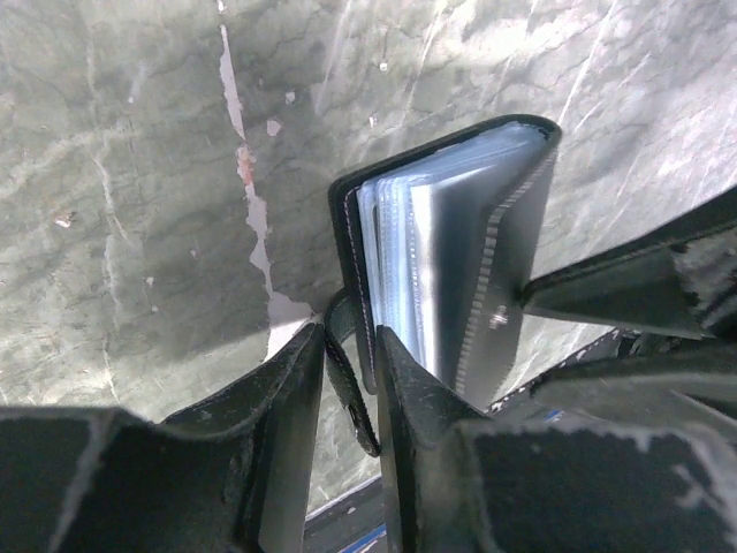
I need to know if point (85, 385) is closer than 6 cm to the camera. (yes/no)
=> No
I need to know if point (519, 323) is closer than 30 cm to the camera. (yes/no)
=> Yes
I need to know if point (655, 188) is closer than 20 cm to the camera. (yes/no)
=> No
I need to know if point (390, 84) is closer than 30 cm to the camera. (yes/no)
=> Yes
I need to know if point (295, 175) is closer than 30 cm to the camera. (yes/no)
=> Yes
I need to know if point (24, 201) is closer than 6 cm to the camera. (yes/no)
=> No
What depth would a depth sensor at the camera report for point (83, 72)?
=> 9.0 cm
